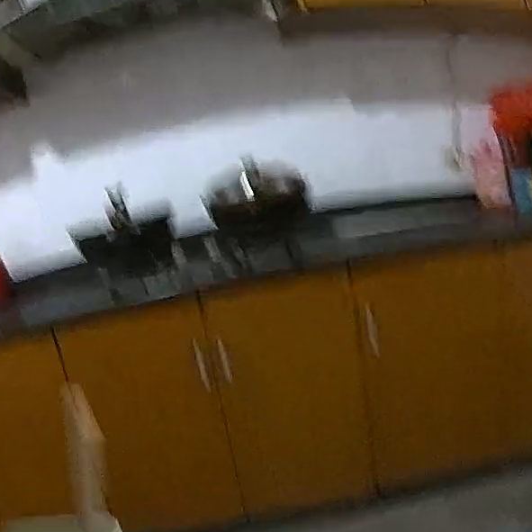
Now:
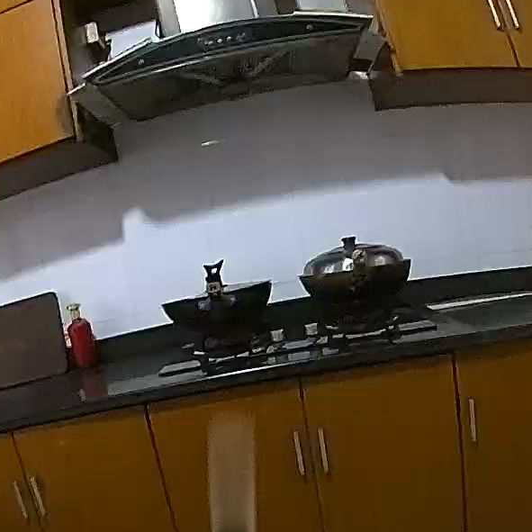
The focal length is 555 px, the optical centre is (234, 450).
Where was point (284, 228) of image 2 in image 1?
[193, 160]
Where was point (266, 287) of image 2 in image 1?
[170, 217]
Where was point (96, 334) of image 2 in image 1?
[11, 272]
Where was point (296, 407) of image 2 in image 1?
[197, 324]
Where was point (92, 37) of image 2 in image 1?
out of view
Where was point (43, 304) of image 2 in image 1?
out of view
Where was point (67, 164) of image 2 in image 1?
out of view
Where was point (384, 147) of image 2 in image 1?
[290, 79]
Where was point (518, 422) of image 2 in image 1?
[419, 334]
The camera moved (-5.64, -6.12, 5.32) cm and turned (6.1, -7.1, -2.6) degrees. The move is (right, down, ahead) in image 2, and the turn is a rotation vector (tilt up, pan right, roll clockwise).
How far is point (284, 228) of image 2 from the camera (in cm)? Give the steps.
In image 1: (193, 160)
Lens distortion: too large to triangulate
Estimated depth ~ 169.8 cm
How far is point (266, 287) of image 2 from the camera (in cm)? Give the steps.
In image 1: (170, 217)
Lens distortion: too large to triangulate
Estimated depth ~ 146.3 cm
